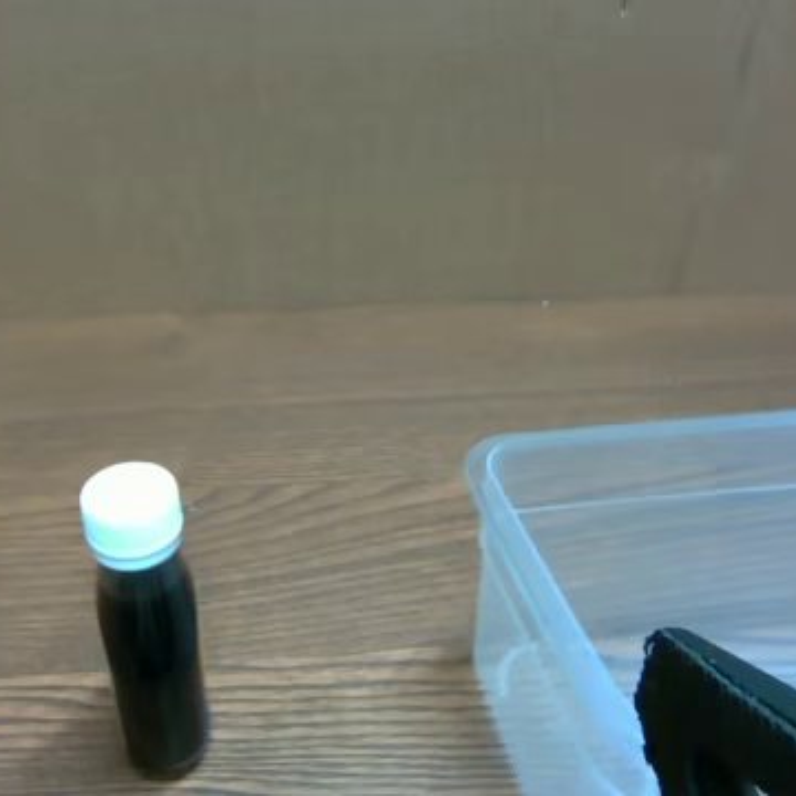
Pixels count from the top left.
Q1. If the robot turns its camera a little to the right, does the bottle at pixel <131, 511> move toward the middle of the view?
A1. no

Q2. Sharing only one half of the picture, left or right, which half would mostly show the bottle at pixel <131, 511>?
A2. left

